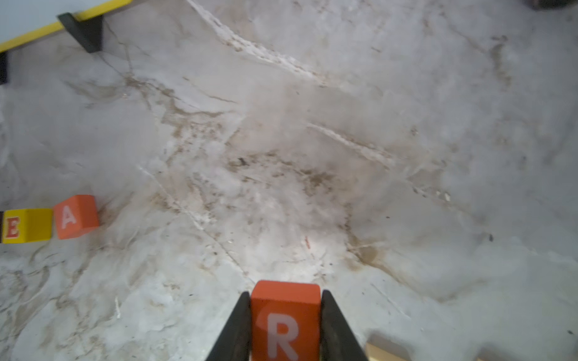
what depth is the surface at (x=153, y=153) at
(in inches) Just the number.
7.5
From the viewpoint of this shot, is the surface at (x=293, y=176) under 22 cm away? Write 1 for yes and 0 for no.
1
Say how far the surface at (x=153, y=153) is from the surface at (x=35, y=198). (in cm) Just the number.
14.5
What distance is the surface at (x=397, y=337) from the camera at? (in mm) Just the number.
140
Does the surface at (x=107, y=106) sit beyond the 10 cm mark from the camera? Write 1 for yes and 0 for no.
1
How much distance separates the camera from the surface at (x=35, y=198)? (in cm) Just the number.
21.2
